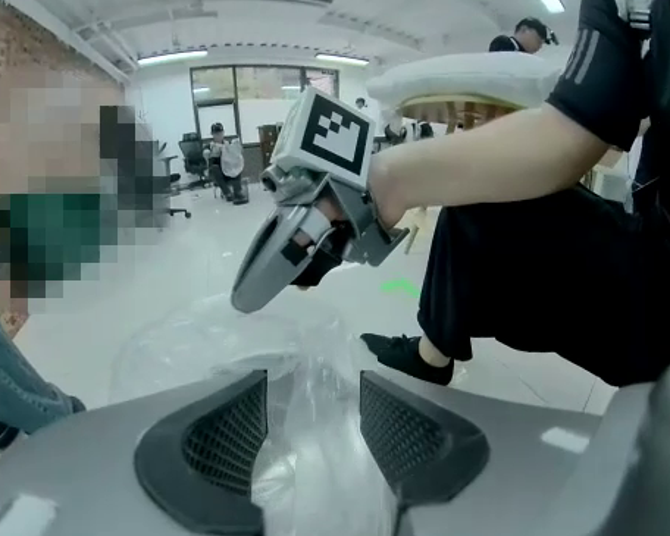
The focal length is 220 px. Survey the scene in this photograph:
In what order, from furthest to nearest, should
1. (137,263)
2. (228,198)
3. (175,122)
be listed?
(175,122)
(228,198)
(137,263)

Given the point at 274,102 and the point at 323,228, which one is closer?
the point at 323,228

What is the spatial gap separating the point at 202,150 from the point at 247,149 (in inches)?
34.85

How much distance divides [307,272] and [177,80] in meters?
4.806

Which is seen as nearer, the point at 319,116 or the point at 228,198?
the point at 319,116

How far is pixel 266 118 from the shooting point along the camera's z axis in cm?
364.1

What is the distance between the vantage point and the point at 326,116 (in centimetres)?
14.7

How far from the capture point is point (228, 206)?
2178 millimetres

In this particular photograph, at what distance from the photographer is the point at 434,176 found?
194 mm

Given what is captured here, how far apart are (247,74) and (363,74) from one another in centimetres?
243.3

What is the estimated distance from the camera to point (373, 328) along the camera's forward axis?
0.761 meters

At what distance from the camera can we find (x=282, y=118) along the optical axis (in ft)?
12.362

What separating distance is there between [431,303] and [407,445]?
0.430 meters

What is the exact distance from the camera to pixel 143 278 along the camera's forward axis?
37.52 inches

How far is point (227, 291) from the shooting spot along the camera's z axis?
0.905 m

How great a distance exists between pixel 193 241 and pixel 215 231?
0.212 meters

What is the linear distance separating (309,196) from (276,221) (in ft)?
0.190

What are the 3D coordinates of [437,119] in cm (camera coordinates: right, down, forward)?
(40.9, -57.3, 74.4)

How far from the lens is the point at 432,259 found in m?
0.445

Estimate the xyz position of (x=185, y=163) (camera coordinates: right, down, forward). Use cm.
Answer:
(-262.1, -189.1, 322.2)

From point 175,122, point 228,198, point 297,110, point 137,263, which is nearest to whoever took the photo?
point 297,110

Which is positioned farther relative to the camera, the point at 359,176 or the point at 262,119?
the point at 262,119

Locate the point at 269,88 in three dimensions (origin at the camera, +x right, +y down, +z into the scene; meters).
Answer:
(-1.157, -3.418, 3.407)
